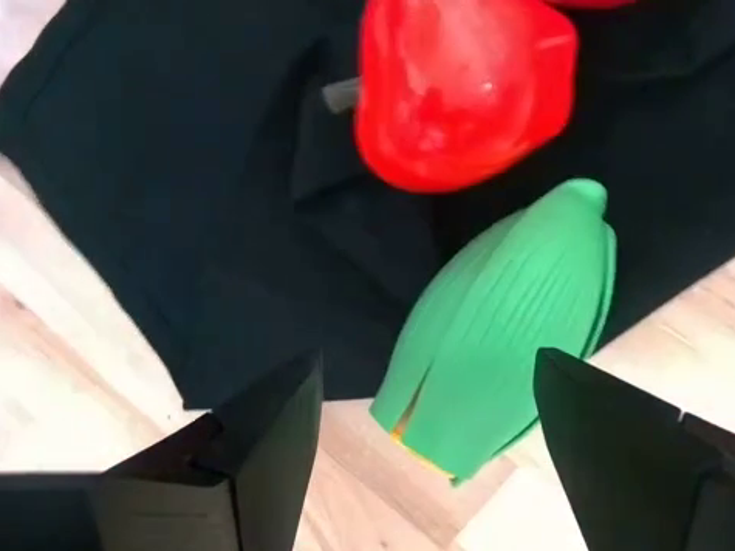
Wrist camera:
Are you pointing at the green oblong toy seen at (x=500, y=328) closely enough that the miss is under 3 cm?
yes
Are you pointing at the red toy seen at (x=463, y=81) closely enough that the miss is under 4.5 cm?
no
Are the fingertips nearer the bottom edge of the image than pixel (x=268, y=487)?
No.
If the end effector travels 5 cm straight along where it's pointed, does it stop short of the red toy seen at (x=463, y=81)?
no
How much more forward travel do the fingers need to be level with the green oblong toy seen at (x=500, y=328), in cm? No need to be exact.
Something like 2 cm.
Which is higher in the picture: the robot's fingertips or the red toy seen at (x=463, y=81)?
The red toy seen at (x=463, y=81) is higher in the picture.
